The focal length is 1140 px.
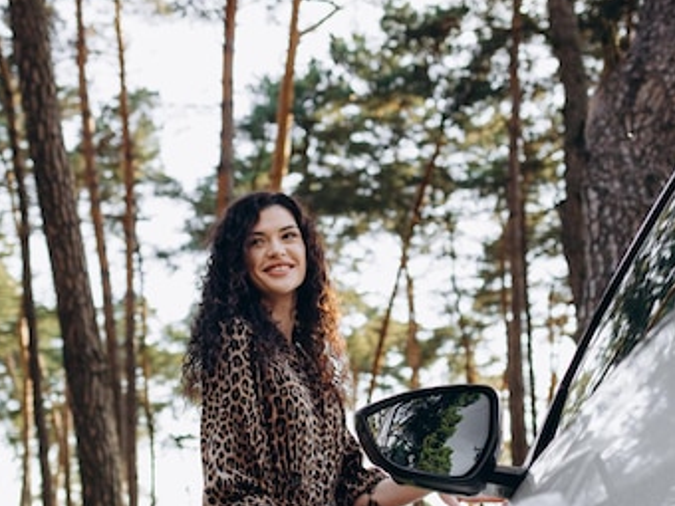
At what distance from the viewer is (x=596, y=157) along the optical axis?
6958 millimetres

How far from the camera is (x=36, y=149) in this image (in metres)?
9.54

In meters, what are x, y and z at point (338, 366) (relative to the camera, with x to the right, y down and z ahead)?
(0.00, 0.28, 2.85)

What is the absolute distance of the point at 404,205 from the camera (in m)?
22.6

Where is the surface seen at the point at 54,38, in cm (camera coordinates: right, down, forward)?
(-433, -328, 1767)

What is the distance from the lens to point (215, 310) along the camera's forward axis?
2615 mm

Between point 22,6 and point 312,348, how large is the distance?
24.7ft

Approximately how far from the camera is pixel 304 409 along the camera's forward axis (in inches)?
98.8

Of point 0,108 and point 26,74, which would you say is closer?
point 26,74

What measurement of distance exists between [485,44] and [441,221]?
8523mm

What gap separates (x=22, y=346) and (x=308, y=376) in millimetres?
24594

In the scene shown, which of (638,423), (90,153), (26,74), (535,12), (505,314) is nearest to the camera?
(638,423)

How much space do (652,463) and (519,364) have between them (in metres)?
17.0

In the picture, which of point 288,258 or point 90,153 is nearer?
point 288,258

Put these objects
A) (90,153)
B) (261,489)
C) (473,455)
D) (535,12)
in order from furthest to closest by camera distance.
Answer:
1. (90,153)
2. (535,12)
3. (261,489)
4. (473,455)

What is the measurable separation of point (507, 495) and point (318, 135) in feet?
63.9

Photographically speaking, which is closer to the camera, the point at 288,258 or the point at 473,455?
the point at 473,455

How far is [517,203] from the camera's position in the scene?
18.1m

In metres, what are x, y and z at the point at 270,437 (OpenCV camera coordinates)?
(-0.14, 0.40, 2.47)

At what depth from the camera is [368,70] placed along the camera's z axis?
20.0 meters

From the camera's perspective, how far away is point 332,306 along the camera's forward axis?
2.98m

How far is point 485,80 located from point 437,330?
35.6ft

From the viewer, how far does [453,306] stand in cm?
2699
